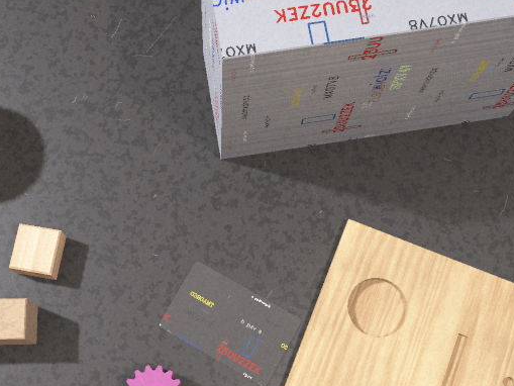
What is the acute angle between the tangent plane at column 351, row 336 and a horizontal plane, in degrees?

0

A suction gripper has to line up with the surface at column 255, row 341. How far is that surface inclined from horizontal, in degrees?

0

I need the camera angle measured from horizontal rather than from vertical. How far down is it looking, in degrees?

73

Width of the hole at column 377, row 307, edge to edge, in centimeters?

4.1

